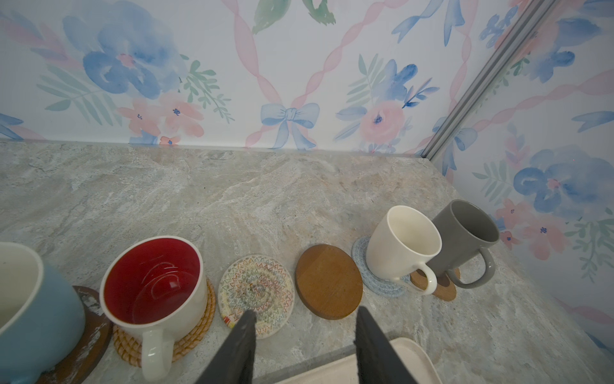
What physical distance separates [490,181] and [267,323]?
2.193 ft

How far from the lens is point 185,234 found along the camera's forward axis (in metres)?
0.335

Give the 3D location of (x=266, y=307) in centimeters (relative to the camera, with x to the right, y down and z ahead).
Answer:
(-4.8, 13.9, 29.1)

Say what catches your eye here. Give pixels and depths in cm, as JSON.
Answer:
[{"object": "bare woven coaster", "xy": [255, 292], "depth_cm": 29.9}]

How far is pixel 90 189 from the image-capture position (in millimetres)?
343

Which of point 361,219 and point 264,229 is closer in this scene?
point 264,229

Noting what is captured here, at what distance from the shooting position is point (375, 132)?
2.043 ft

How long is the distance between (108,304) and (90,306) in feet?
0.291

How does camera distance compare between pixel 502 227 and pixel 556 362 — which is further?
pixel 502 227

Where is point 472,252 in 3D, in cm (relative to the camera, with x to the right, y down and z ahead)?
(26.2, 8.0, 33.0)

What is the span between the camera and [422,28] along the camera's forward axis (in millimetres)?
460

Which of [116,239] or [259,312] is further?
[116,239]

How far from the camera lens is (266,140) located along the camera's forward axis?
1.767 ft

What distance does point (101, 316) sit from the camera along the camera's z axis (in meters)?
0.240

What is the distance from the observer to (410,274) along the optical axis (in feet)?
1.257

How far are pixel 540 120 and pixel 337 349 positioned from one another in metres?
0.647

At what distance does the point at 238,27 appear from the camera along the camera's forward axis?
37.3cm

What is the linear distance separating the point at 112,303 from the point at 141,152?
30.9 centimetres
